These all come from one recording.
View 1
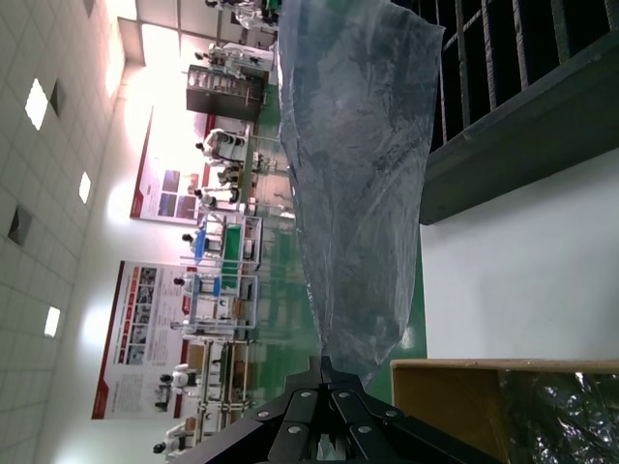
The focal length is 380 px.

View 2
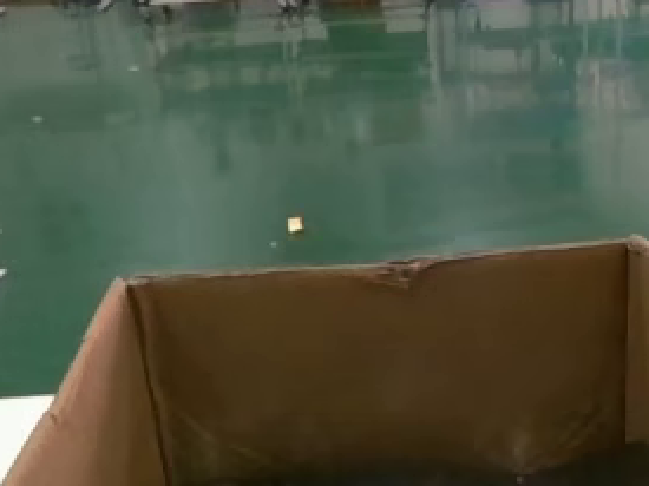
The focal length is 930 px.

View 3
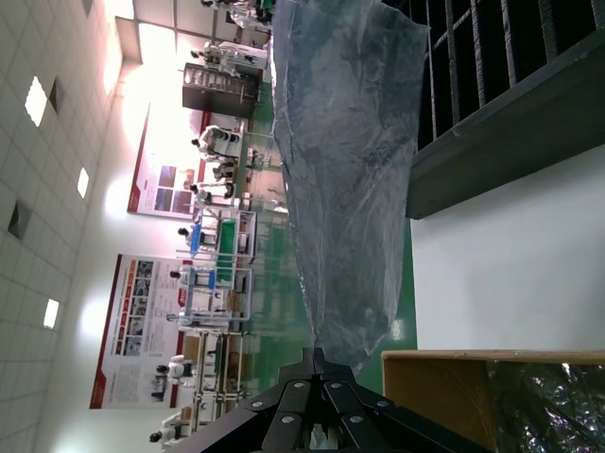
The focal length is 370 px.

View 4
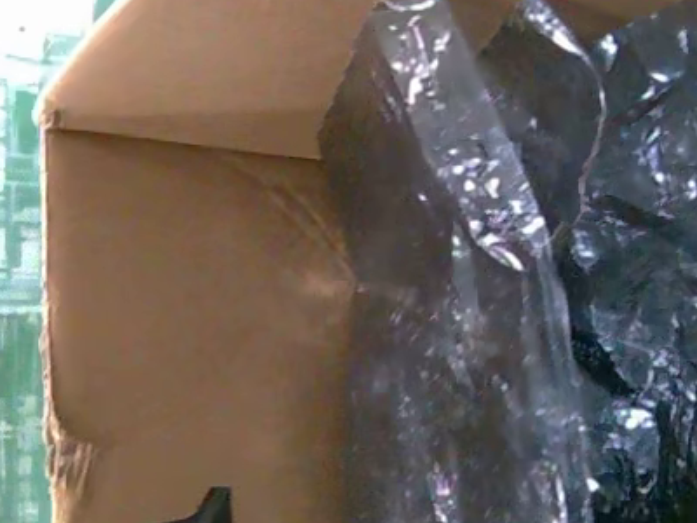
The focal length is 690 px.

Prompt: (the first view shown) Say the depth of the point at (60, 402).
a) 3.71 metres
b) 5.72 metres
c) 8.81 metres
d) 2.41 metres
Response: b) 5.72 metres

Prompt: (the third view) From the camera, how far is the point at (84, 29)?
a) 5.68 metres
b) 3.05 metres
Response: a) 5.68 metres

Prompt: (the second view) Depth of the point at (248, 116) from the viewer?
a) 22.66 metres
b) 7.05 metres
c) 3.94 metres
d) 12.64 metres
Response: c) 3.94 metres

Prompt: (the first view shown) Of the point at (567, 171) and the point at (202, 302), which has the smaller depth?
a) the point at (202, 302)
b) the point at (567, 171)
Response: b) the point at (567, 171)

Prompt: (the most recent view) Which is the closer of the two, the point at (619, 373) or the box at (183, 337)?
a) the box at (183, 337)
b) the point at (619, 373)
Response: b) the point at (619, 373)

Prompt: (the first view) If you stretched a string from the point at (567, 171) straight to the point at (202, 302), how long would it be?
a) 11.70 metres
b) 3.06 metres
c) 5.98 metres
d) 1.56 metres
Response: c) 5.98 metres

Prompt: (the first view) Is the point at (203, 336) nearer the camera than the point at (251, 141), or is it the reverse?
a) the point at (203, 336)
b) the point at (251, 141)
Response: b) the point at (251, 141)

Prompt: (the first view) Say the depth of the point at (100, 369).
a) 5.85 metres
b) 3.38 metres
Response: a) 5.85 metres

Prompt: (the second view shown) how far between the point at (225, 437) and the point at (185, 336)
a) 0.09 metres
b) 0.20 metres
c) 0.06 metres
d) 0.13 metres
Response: c) 0.06 metres

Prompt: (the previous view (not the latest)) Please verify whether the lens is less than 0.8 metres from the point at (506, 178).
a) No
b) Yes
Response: b) Yes

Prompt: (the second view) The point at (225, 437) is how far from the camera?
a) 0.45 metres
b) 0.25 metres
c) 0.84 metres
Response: a) 0.45 metres

